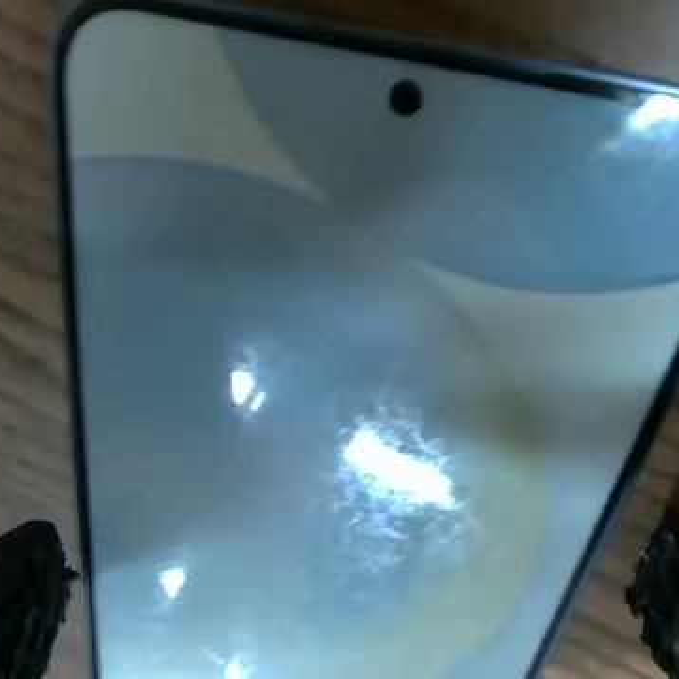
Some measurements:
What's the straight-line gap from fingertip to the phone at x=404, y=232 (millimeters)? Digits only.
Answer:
52
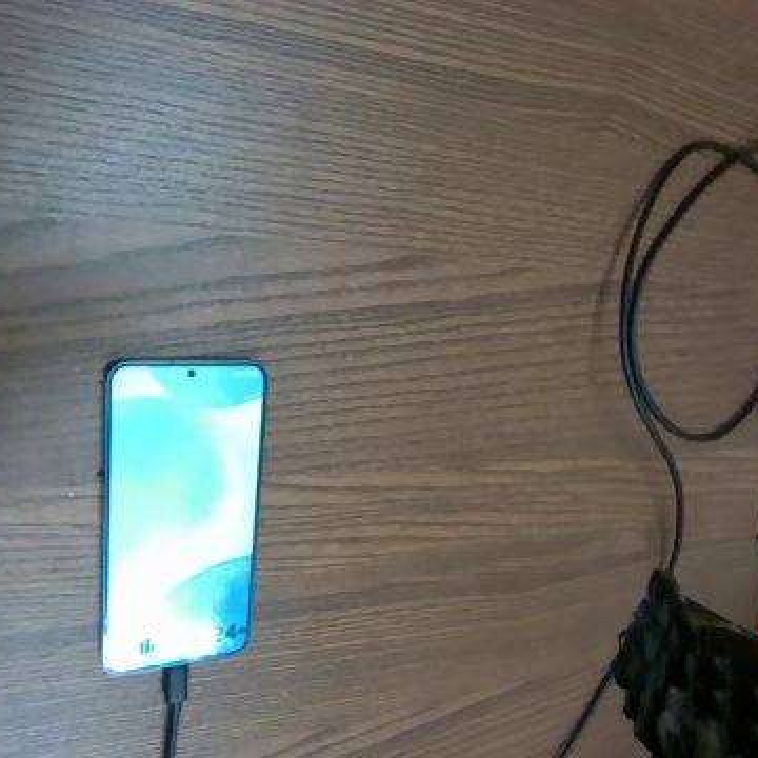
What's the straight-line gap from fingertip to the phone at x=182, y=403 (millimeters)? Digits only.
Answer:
231
